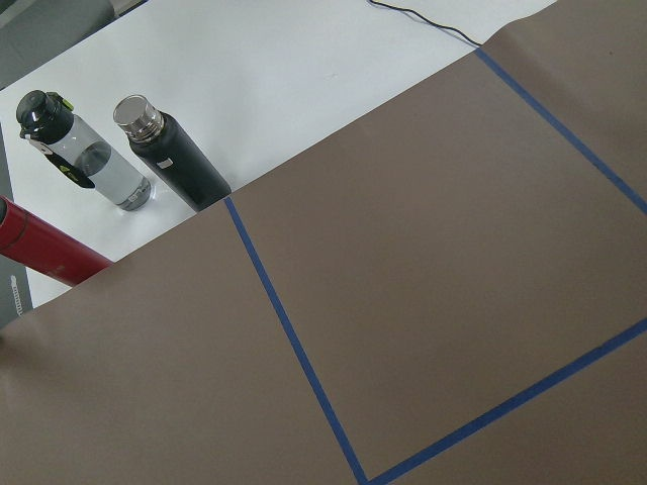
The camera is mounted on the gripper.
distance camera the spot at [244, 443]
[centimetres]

Somewhere near 50.6 centimetres.

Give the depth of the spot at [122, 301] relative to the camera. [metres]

Estimated at 0.622 metres.

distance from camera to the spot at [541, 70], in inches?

Approximately 23.9 inches.

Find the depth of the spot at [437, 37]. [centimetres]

Its depth is about 81.2 centimetres.

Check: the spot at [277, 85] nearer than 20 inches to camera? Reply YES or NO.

NO

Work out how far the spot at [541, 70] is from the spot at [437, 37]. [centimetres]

I get 25.9 centimetres.

